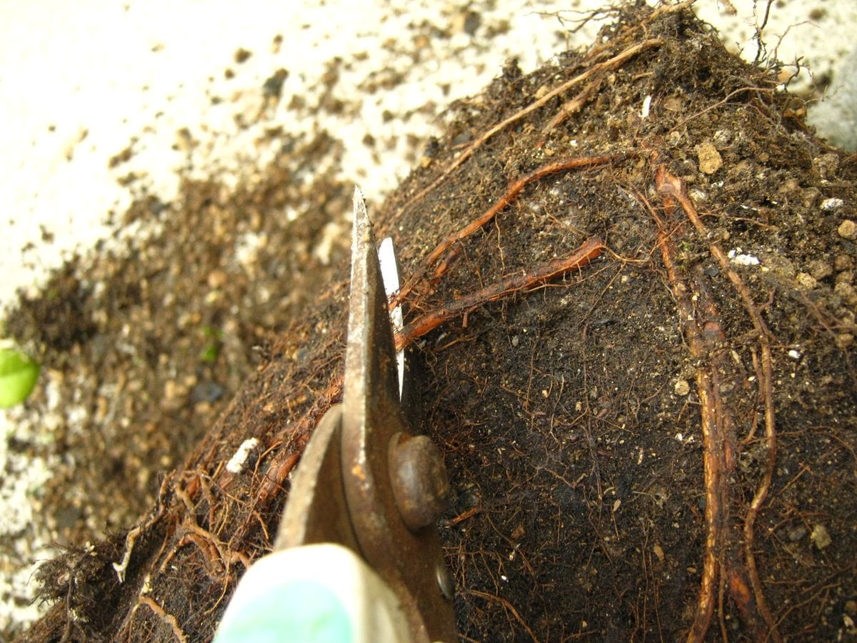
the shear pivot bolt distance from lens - 0.162 metres
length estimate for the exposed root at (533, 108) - 0.085 metres
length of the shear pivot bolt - 0.016 metres
